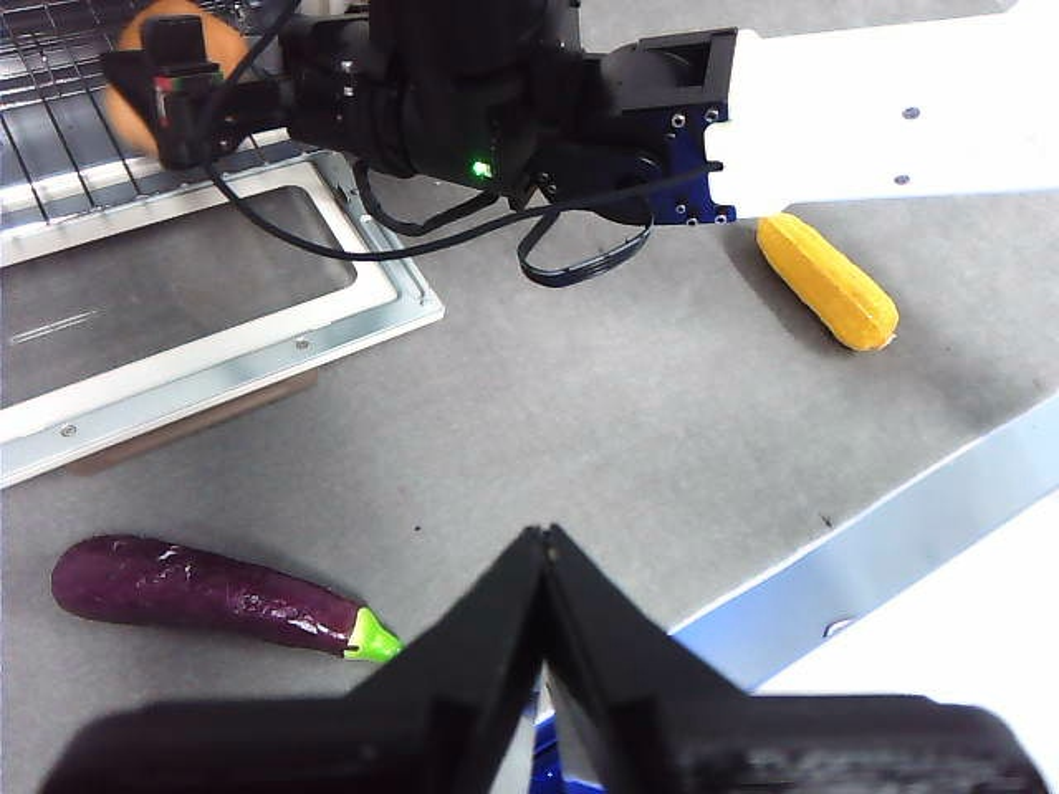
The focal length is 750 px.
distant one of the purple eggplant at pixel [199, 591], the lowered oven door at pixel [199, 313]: the lowered oven door
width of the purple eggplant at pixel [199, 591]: 0.034 m
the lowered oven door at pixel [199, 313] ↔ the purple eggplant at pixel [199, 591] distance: 0.185 m
